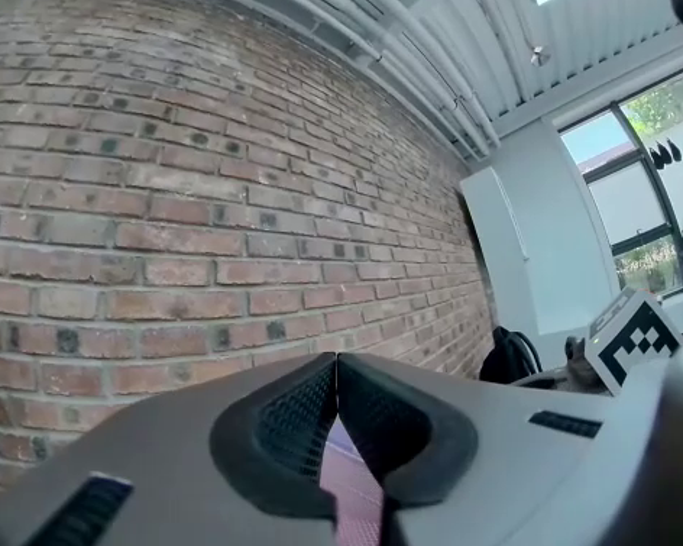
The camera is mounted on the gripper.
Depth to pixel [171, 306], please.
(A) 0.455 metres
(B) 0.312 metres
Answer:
B
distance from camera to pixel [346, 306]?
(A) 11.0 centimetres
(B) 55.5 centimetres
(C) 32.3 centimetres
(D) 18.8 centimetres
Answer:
B
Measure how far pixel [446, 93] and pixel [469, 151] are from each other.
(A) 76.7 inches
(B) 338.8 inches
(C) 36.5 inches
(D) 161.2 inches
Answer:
C
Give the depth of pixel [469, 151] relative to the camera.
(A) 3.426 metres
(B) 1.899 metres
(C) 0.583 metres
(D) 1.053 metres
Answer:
B
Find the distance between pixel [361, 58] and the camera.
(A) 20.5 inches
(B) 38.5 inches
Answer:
B
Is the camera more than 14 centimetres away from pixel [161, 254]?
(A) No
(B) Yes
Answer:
B
